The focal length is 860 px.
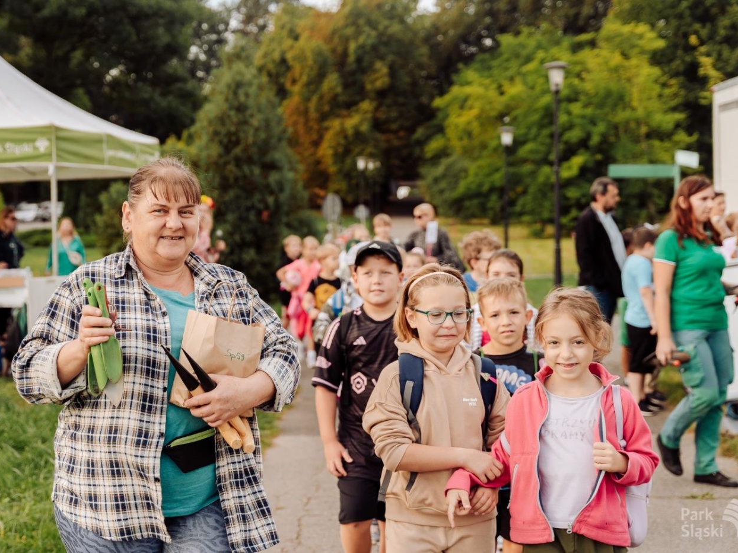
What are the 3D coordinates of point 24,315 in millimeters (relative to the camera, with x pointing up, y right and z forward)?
(-481, -4306, 10649)

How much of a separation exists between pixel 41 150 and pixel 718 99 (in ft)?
35.3

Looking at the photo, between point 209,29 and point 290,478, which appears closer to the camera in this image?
point 290,478

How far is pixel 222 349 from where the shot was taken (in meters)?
2.63

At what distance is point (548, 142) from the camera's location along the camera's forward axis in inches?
1562

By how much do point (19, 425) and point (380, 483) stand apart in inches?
186

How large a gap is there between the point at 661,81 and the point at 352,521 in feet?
117

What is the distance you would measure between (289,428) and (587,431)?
18.6 ft

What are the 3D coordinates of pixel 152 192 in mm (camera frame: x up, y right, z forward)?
(265, -688, 2711)

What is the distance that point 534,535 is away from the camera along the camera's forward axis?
9.74ft

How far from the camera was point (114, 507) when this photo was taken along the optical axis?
2561mm

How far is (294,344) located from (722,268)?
12.8ft

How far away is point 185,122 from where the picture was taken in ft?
169

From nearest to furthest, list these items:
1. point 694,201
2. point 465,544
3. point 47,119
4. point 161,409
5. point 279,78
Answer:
1. point 161,409
2. point 465,544
3. point 694,201
4. point 47,119
5. point 279,78

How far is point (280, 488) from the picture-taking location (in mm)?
6335

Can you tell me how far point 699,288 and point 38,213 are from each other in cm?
5905

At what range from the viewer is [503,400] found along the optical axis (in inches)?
128

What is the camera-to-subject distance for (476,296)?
4630mm

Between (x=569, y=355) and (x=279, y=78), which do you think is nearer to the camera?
(x=569, y=355)

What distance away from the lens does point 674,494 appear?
5859mm

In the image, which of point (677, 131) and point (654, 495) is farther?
point (677, 131)

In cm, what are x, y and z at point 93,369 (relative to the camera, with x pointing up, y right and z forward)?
(-27, -80, 247)

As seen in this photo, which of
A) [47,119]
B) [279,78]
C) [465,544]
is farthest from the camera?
[279,78]
